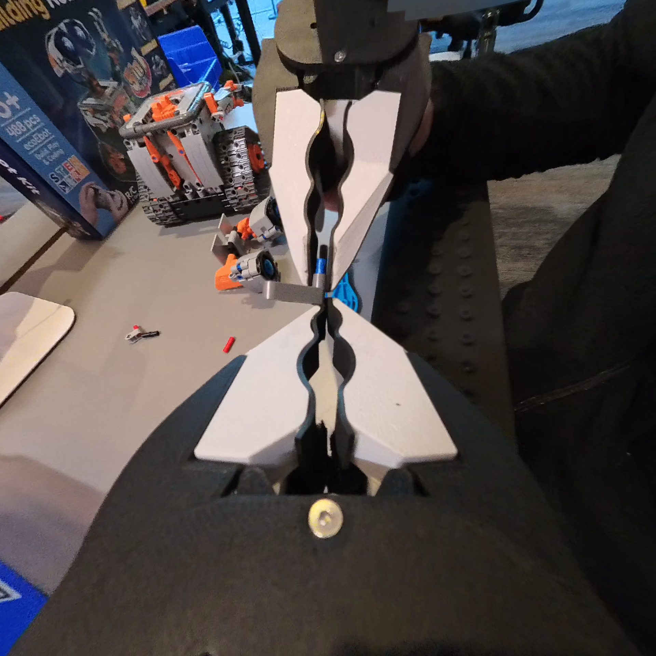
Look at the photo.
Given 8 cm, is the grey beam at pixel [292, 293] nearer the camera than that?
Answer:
nope
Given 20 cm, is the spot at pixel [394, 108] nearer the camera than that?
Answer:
yep
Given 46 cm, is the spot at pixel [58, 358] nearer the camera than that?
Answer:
yep
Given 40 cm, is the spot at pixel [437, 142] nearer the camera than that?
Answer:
yep
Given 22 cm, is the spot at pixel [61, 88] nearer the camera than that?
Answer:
nope
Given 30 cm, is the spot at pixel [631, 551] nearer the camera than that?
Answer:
yep
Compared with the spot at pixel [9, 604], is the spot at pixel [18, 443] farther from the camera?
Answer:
yep
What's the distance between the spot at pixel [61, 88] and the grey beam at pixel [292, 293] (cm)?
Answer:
Straight line: 45.8 cm.
